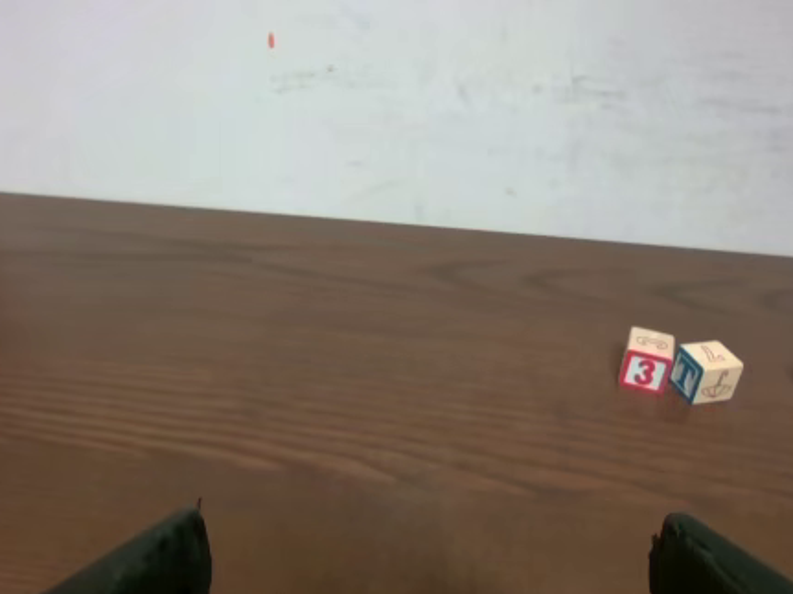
**Question:** Is the gripper to the left of the blue-sided block in the image? Answer yes or no.
**Answer:** Yes

**Question:** Estimate the left/right move needed to align the gripper with the red-faced cube at (646, 361). (Unit: millimetres)
**Answer:** right by 138

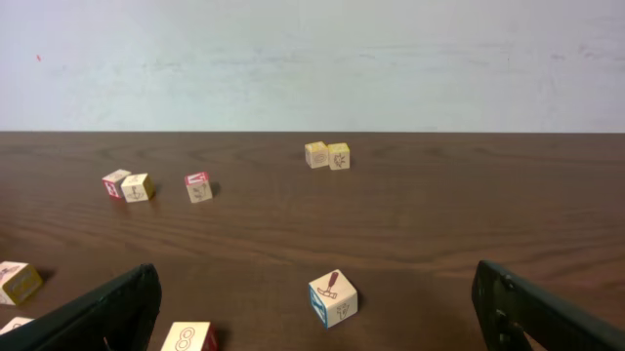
**Question:** Is the gripper to the left of the red-faced cube at (113, 179) in the image? Answer yes or no.
**Answer:** No

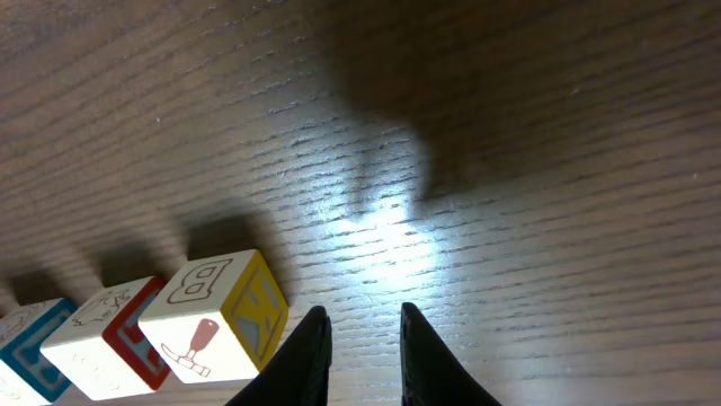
**Question:** Is the gripper to the left of the blue-sided cube in the image? Answer yes or no.
**Answer:** No

